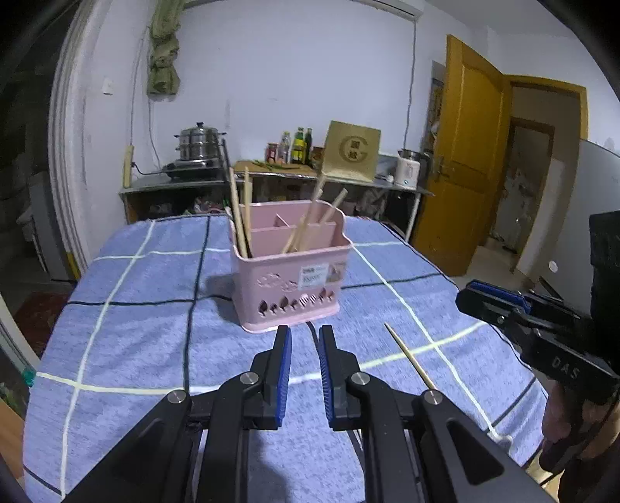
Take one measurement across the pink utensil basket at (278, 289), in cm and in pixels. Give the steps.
Real size ≈ 17.3 cm
Opposite edges: (288, 201), (294, 324)
Apparent size = √((294 − 288)² + (324 − 201)²) = 123 px
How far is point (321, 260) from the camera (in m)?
0.285
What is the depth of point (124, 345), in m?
0.232
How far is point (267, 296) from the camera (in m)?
0.280
